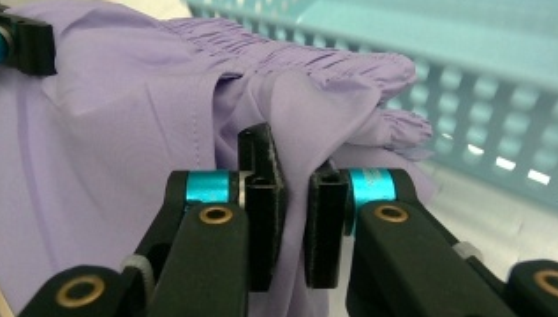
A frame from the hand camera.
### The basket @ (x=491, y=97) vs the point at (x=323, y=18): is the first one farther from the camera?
No

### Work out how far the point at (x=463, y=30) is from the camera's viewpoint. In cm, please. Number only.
30.7

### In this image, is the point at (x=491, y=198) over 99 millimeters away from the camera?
Yes

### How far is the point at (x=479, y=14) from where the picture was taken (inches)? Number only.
12.4

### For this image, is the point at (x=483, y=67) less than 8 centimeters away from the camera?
No

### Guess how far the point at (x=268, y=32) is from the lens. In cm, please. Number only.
24.1

